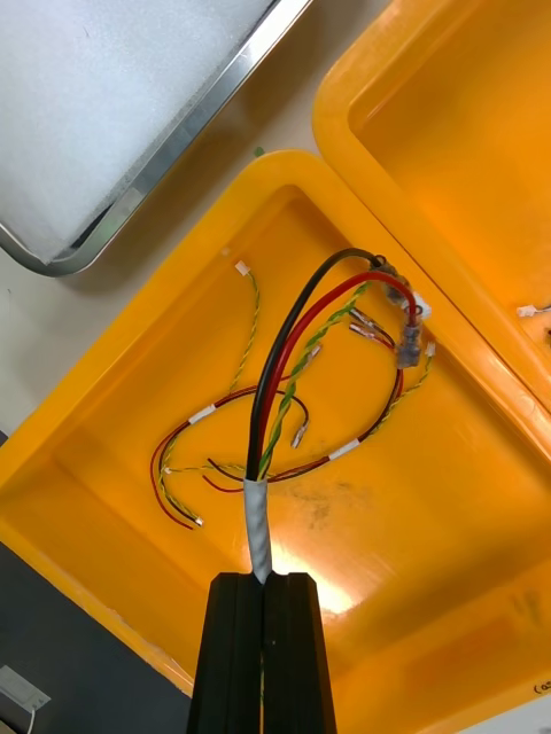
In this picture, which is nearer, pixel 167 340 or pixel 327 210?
pixel 327 210

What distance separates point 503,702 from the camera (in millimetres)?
278

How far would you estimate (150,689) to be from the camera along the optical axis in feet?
5.494

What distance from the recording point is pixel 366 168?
0.191m

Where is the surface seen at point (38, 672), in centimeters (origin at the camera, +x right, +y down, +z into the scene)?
(-87.4, 117.9, 172.2)

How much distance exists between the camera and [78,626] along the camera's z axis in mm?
1604

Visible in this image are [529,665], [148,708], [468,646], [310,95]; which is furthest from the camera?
[148,708]

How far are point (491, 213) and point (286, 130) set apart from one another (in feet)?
0.402

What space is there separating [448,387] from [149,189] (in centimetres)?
21.1

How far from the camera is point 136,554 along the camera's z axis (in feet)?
1.141

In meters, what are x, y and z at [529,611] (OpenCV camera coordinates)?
(0.177, 0.165, 0.301)

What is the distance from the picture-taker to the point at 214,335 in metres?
0.294

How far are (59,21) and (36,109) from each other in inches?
1.83

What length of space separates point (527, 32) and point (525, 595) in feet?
1.114

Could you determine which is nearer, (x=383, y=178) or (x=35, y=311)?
(x=383, y=178)

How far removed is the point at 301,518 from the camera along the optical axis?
33.3 cm

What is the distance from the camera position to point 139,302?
225 millimetres

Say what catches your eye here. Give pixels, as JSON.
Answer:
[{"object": "cable", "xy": [269, 389]}]
